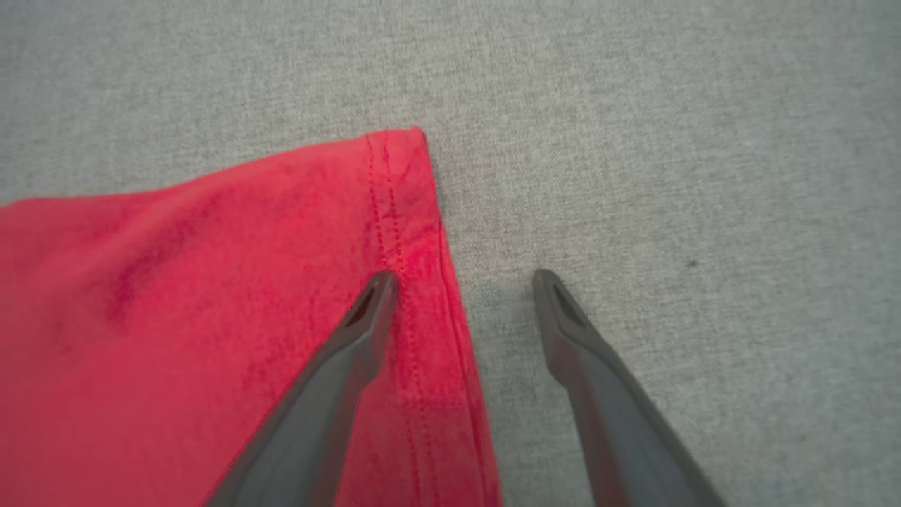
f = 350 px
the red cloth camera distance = 9.8cm
